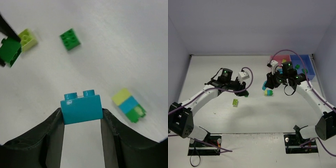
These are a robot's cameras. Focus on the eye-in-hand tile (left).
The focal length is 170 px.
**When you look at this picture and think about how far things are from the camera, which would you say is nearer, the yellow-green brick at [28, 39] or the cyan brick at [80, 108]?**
For the yellow-green brick at [28, 39] versus the cyan brick at [80, 108], closer to the camera is the cyan brick.

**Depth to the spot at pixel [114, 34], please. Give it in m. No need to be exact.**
From the viewpoint of this photo, the spot at pixel [114, 34] is 0.33 meters away.

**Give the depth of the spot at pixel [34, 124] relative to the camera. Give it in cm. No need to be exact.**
From where the picture was taken, the spot at pixel [34, 124] is about 36 centimeters away.

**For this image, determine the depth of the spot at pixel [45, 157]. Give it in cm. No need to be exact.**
In this image, the depth of the spot at pixel [45, 157] is roughly 8 centimeters.

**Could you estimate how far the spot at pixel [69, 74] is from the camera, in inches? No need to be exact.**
Looking through the camera, the spot at pixel [69, 74] is about 14 inches away.

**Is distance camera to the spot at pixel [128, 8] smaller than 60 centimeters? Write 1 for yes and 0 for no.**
1

